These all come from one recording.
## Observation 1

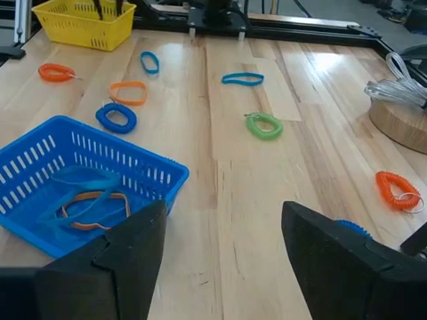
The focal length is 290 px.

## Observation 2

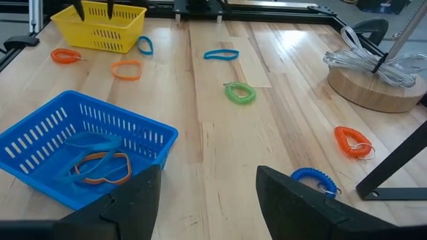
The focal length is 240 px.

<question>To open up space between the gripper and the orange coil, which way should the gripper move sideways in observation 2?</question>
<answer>left</answer>
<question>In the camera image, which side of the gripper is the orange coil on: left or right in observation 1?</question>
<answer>right</answer>
